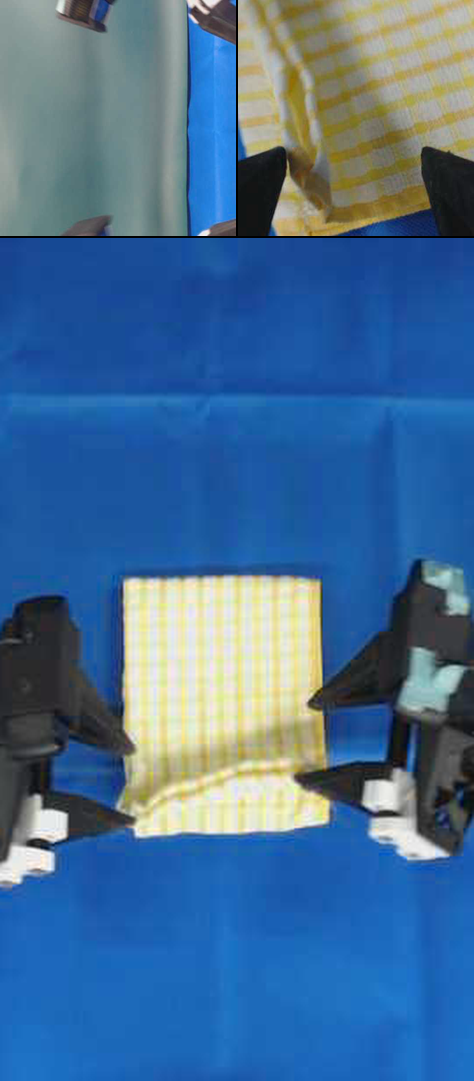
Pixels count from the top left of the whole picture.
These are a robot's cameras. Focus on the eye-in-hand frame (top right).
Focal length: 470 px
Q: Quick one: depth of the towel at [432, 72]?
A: 21.5 centimeters.
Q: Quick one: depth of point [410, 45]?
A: 22.2 centimeters.
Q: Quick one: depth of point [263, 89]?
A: 23.6 centimeters.
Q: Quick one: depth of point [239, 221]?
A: 11.4 centimeters.
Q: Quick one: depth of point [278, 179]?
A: 14.5 centimeters.
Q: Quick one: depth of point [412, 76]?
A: 21.7 centimeters.
